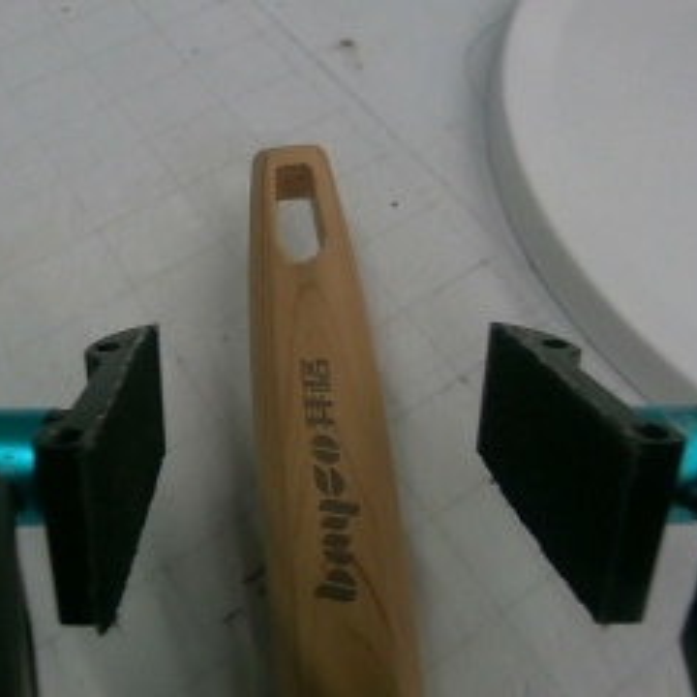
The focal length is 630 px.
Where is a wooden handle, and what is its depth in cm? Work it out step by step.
Location: (318, 422)
Endpoints: (257, 433), (384, 416)
Apparent size = √((384 - 257)² + (433 - 416)²) = 128 px
Physical size ≈ 2.2 cm
Distance from the camera = focal length · physical size / apparent size = 630 · 2.2 / 128 = 10.8 cm
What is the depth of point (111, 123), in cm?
17.2
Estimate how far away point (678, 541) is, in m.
0.097
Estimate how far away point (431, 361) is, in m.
0.135
